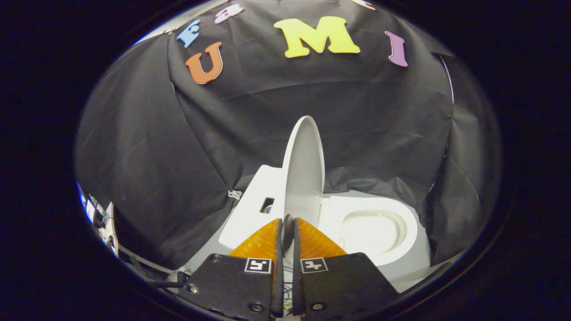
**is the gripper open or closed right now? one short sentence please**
the gripper is closed or very nearly closed.

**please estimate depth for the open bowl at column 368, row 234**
Its depth is about 501 mm.

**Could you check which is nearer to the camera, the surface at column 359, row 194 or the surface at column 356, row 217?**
The surface at column 356, row 217, it seems.

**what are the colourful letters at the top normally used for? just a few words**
learning the alphabet and spelling

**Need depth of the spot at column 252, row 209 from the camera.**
Estimated at 390 mm.

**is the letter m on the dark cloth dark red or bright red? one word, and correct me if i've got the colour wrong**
yellow

